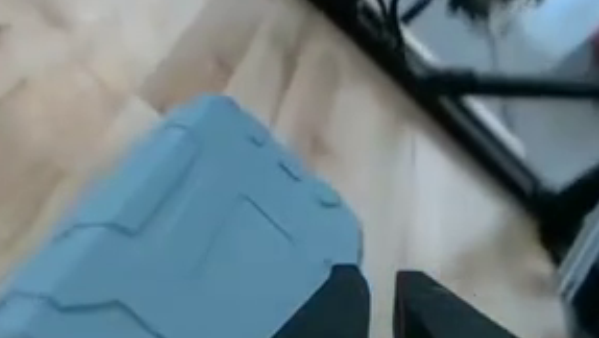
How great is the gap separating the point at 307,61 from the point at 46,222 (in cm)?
30.6

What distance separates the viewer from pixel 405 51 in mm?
673

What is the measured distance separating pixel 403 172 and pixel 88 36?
273mm

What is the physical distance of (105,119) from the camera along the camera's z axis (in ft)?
1.210

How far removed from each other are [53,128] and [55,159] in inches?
0.83

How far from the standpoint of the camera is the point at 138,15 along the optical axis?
17.53 inches

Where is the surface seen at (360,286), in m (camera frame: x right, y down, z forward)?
(0.009, 0.017, 0.095)

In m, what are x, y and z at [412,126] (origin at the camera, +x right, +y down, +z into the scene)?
(0.106, -0.040, 0.635)

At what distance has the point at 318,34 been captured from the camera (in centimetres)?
61.0

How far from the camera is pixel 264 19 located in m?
0.551

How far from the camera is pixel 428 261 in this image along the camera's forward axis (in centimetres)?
49.3

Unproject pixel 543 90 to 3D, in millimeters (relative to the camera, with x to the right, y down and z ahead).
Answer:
(252, -81, 693)

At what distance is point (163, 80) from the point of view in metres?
0.409

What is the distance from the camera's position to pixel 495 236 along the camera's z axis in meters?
0.612

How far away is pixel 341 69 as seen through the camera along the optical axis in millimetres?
593

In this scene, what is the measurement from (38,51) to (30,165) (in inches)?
3.22

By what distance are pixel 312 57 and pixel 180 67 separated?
16.5cm
